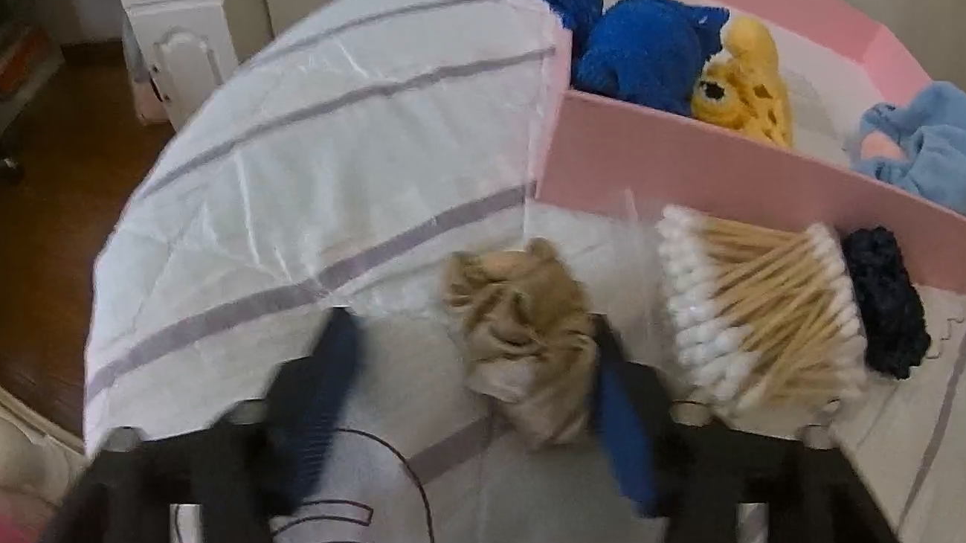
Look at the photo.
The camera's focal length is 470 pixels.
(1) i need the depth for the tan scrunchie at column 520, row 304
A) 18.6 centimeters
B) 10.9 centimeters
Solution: B
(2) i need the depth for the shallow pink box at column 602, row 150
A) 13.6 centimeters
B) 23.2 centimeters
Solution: A
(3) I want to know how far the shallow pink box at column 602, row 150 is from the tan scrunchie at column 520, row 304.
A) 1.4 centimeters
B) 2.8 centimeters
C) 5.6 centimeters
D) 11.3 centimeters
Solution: C
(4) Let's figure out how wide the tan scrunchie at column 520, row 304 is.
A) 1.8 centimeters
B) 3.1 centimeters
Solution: B
